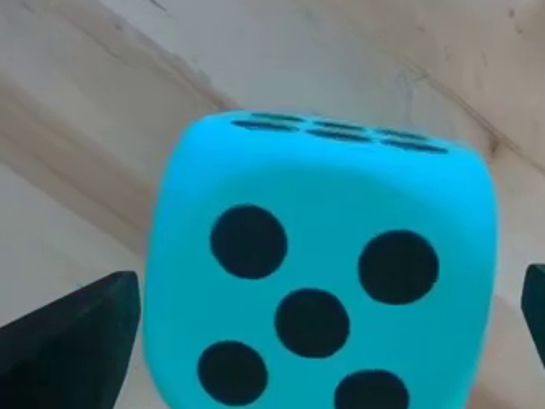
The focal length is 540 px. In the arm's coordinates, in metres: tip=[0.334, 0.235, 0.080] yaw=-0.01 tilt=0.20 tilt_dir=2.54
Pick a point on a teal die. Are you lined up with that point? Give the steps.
Teal die: at (320, 270)
Spot straight below the gripper: (348, 288)
Error right in the image ≈ -0.007 m
Error up in the image ≈ 0.004 m
Image right, in the arm's axes = (cos(yaw), sin(yaw)) = (cos(-0.01), sin(-0.01)) = (1.000, -0.010)
Image up, in the arm's axes = (-sin(yaw), cos(yaw)) = (0.010, 1.000)
Move = error right × image right + error up × image up = -0.007 × (1.000, -0.010) + 0.004 × (0.010, 1.000) = (-0.007, 0.004) m
Goal = tip + move = (0.334, 0.235) + (-0.007, 0.004) = (0.327, 0.239) m
Length of the move = √((-0.007)² + 0.004²) = 0.008 m
Lined up (within 0.02 m)? 0.008 < 0.02, so yes
